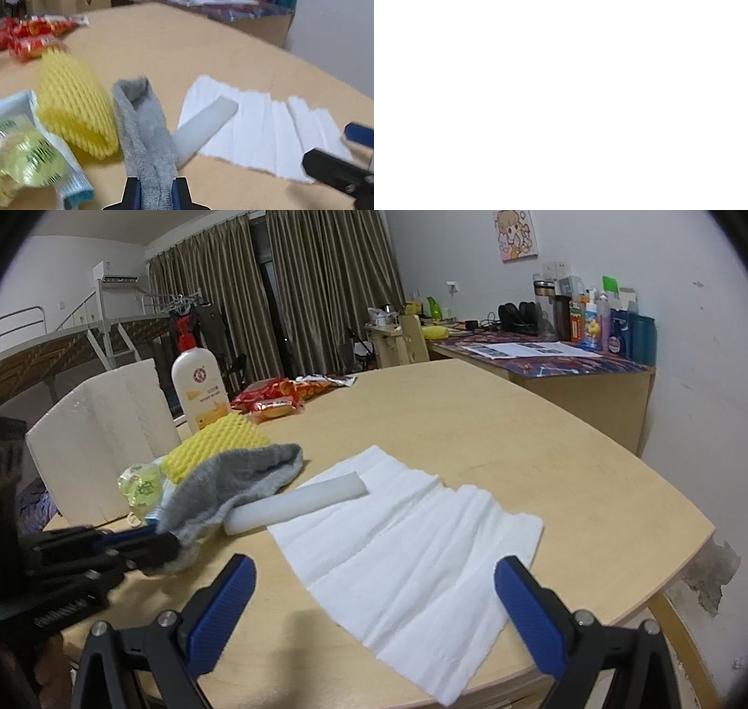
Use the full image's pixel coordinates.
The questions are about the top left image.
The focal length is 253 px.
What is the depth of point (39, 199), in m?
0.15
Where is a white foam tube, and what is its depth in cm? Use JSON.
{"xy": [205, 121], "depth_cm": 21.5}
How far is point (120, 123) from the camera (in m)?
0.16
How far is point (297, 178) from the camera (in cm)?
17.4
